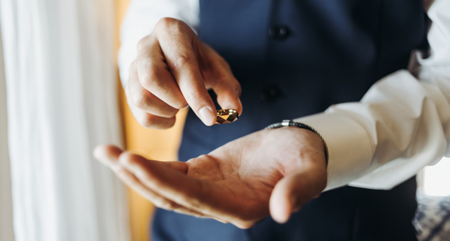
Camera-to-leather bracelet located at column 303, row 127 range, in cm? Just the number.
32.5
Estimate the distance from the camera to the shirt cuff located at column 342, row 147. In cm, please. Just the number.
32.8
